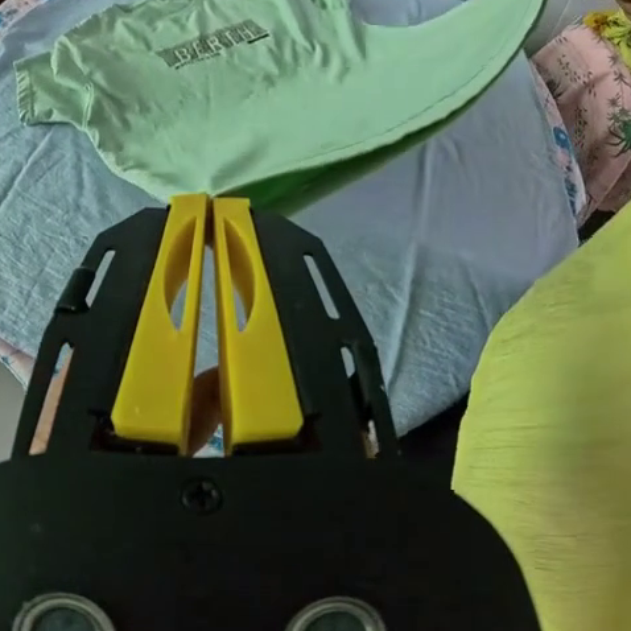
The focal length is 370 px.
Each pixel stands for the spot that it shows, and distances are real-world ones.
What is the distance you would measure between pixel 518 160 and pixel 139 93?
1021 mm

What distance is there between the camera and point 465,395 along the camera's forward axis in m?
0.745

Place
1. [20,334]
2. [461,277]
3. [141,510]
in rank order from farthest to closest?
[461,277], [20,334], [141,510]

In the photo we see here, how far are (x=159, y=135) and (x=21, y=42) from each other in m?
0.665

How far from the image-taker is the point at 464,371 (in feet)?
2.439

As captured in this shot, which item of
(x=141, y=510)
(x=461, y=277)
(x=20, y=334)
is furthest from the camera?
(x=461, y=277)

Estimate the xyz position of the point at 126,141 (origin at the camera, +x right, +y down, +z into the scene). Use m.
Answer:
(-0.408, -0.370, 0.676)

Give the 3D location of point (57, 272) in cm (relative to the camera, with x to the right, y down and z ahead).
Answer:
(-49.1, -5.9, 60.1)

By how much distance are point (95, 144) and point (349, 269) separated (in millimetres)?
606

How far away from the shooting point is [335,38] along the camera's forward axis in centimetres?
85.1

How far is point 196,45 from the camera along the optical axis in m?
0.817

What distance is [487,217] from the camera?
2.715 ft

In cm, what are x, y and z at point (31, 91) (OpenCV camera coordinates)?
(-73.0, -55.7, 64.7)

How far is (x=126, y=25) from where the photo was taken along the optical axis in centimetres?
78.1

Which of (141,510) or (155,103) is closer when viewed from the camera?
(141,510)

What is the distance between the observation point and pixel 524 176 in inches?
35.12

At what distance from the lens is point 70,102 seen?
67.1 cm

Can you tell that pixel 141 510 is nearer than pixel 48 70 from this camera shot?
Yes

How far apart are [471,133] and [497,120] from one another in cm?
13.4

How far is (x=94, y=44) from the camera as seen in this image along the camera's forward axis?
2.427 ft

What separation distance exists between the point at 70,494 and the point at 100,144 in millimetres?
832

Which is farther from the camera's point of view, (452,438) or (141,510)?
(452,438)

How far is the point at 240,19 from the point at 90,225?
0.800 metres
